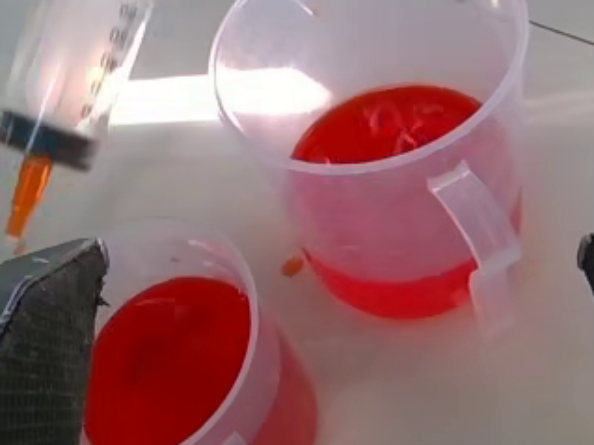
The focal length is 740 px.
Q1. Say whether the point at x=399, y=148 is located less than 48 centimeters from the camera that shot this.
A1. yep

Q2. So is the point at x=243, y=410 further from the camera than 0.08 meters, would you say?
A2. yep

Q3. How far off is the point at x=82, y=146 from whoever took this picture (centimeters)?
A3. 25.1 centimeters

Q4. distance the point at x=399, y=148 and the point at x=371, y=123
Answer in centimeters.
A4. 1.5 centimeters

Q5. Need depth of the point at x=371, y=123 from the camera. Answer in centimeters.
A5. 26.8 centimeters

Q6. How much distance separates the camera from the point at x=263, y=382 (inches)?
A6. 8.3 inches

